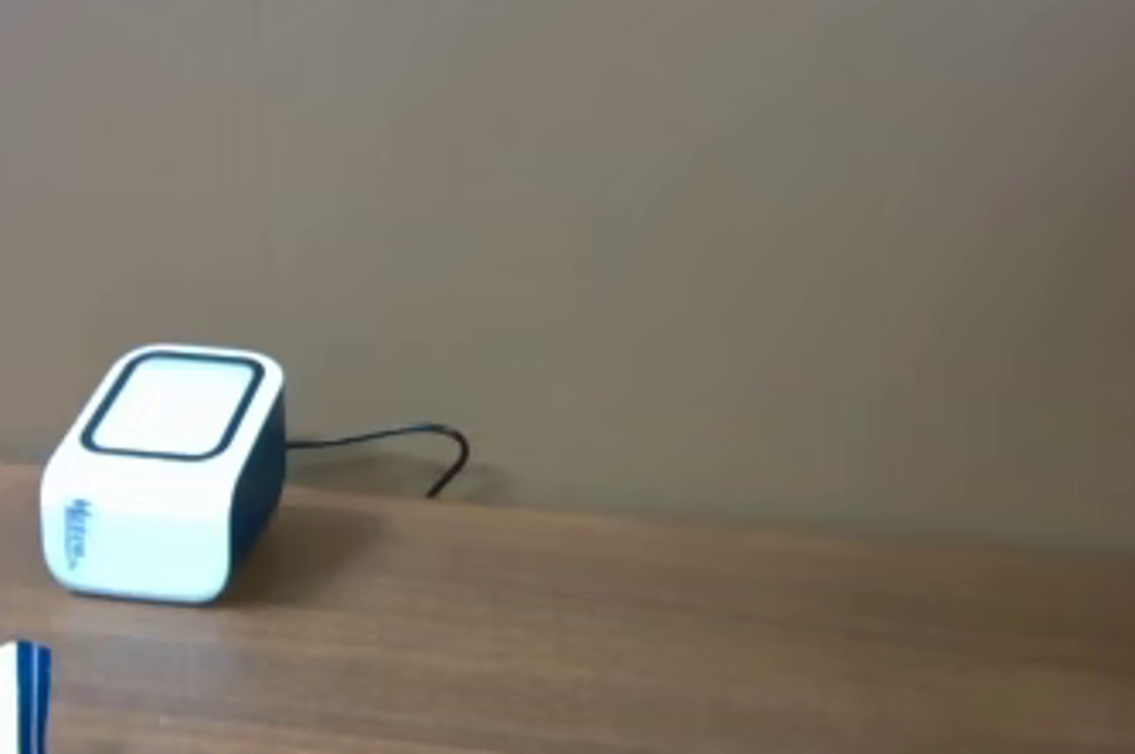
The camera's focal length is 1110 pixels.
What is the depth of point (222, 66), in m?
0.557
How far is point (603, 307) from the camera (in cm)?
59.3
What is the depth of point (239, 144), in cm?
57.3
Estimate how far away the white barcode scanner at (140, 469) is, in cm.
50.1
